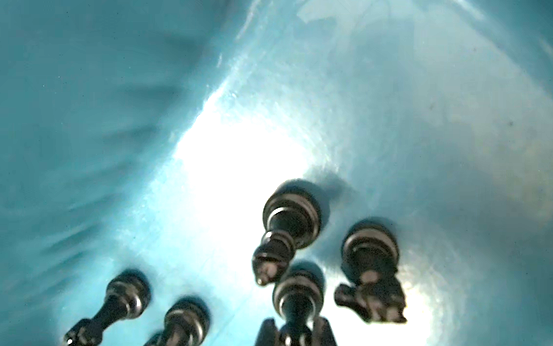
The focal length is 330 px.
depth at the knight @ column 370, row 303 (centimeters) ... 8.2
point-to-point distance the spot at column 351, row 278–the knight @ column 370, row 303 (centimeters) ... 1.5
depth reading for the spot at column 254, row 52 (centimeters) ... 9.9
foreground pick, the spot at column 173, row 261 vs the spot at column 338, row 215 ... spot at column 338, row 215
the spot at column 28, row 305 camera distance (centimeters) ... 13.2
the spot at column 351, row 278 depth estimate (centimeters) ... 9.6
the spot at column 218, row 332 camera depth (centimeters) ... 13.8
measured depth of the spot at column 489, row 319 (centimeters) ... 10.2
